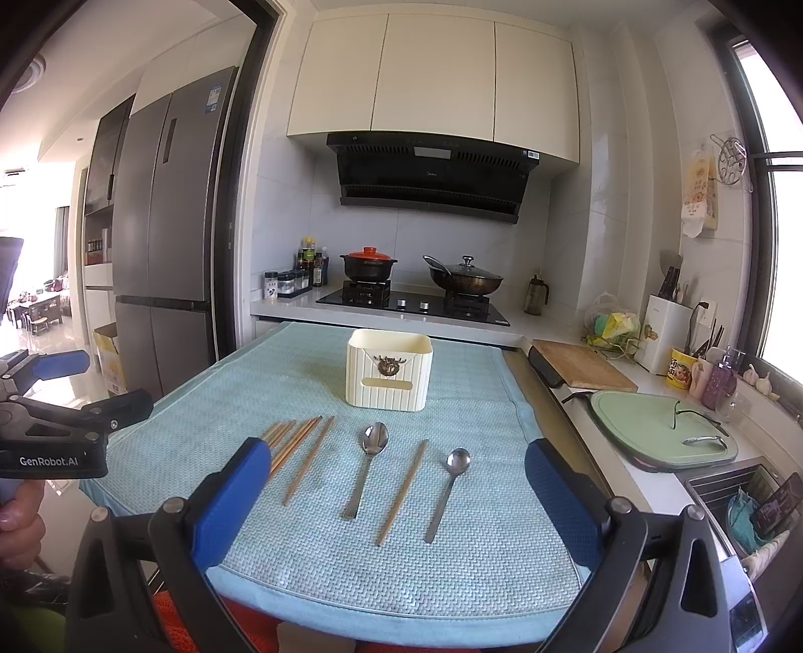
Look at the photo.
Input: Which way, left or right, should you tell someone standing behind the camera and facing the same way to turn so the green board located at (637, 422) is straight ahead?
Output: right
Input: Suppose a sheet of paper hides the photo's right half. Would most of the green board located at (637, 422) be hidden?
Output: yes
